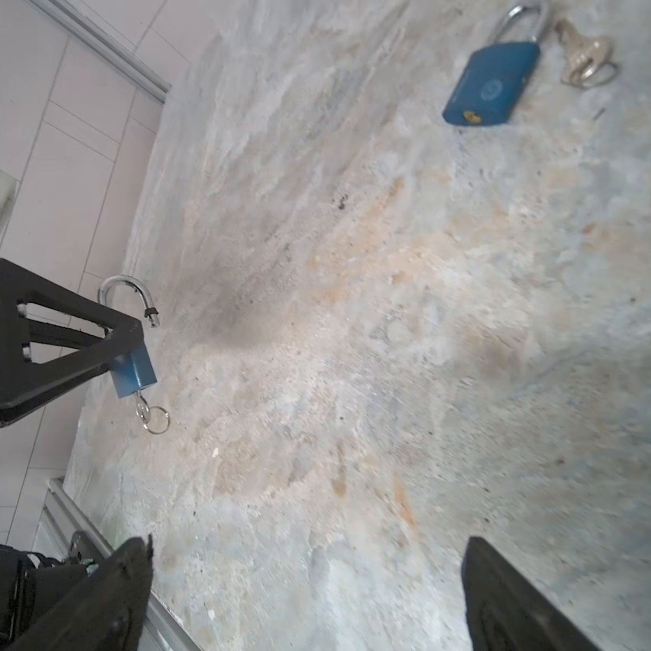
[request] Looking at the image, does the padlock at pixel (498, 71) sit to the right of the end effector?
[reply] yes
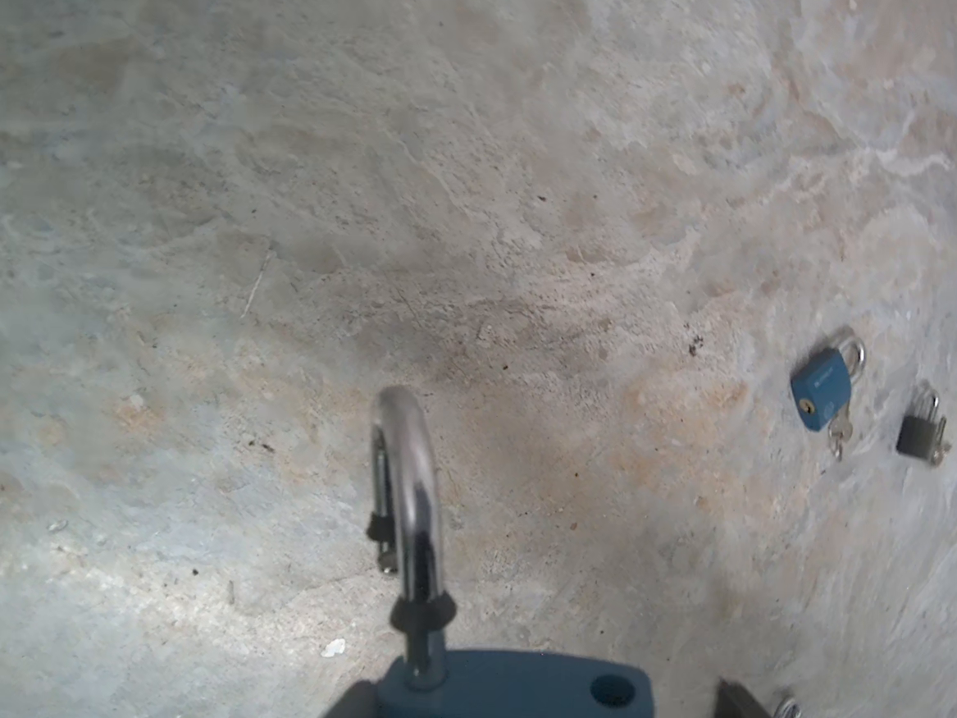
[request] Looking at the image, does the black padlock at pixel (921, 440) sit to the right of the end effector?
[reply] yes
